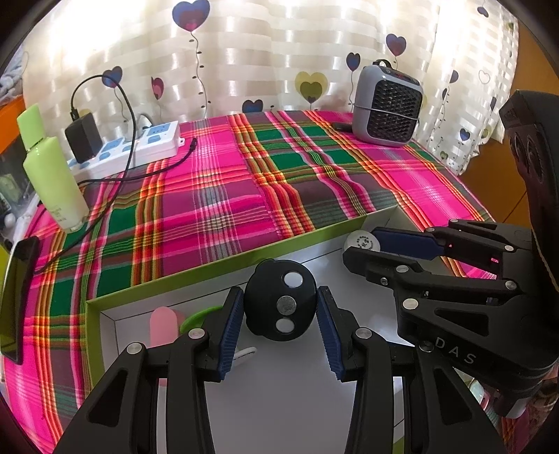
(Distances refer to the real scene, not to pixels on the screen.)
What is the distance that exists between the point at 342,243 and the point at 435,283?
89 millimetres

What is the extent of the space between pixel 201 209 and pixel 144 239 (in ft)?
0.193

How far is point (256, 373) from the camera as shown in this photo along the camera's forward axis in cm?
11.0

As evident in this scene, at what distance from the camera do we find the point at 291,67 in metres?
0.330

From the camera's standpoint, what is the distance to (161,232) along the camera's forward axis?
169 mm

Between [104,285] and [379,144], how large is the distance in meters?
0.399

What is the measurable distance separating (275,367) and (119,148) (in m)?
0.320

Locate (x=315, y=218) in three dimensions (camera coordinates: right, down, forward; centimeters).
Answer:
(3.2, -1.8, 19.1)

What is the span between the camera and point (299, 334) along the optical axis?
0.364 feet

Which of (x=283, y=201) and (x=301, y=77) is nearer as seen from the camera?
(x=283, y=201)

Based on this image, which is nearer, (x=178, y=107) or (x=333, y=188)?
(x=333, y=188)

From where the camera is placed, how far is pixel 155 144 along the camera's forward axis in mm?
223

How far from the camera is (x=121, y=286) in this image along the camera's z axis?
0.133m

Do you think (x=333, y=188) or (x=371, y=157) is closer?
(x=333, y=188)

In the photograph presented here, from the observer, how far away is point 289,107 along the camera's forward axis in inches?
15.55

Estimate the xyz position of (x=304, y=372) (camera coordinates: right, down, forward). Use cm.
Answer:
(1.5, 8.2, 11.2)

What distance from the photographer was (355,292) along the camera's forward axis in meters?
0.147

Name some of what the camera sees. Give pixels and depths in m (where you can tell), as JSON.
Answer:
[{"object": "white power strip", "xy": [139, 147], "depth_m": 0.219}, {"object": "phone", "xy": [19, 300]}, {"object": "green bottle", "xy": [52, 171]}, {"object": "shallow green-rimmed white box", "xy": [182, 275], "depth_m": 0.112}, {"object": "grey fan heater", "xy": [388, 104], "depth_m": 0.242}, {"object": "green disc", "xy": [196, 318]}]
